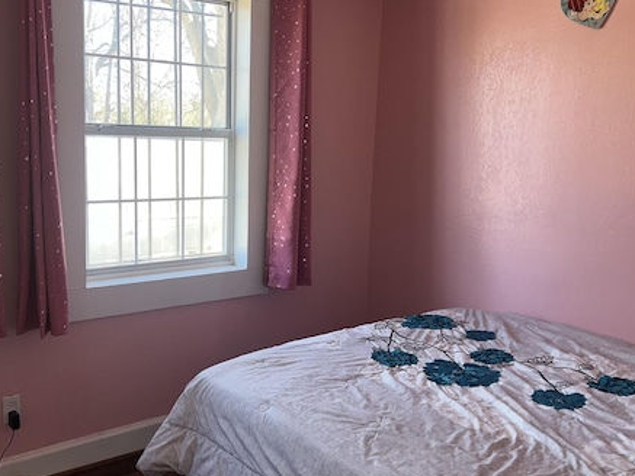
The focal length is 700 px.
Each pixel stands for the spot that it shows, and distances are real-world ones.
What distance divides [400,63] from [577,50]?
967 mm

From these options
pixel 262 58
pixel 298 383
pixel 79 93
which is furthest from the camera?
pixel 262 58

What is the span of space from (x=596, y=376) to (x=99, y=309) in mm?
1921

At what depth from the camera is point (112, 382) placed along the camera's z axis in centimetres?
303

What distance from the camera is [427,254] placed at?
3549mm

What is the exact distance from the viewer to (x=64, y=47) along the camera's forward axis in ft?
8.82

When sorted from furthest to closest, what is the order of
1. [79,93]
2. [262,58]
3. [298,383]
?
1. [262,58]
2. [79,93]
3. [298,383]

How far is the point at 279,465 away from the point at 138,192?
63.6 inches

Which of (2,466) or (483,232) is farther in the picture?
(483,232)

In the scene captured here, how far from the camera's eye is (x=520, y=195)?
3120 millimetres

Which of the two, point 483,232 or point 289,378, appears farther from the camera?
point 483,232

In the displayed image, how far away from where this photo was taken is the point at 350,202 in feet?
12.2

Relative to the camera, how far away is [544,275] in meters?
3.06

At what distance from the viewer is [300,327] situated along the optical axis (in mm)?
3645

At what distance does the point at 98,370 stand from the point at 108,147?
3.14 feet

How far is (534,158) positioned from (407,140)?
727 millimetres

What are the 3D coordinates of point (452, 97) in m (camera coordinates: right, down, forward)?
(0.64, -0.67, 3.35)

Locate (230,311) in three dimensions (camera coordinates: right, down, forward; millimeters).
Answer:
(-418, 351, 3361)

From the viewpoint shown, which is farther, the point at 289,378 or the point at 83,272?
the point at 83,272

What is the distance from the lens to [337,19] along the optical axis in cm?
348

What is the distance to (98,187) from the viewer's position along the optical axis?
9.80ft

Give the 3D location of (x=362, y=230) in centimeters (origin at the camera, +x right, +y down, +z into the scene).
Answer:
(24, -4, 381)

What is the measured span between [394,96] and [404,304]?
1.08 meters
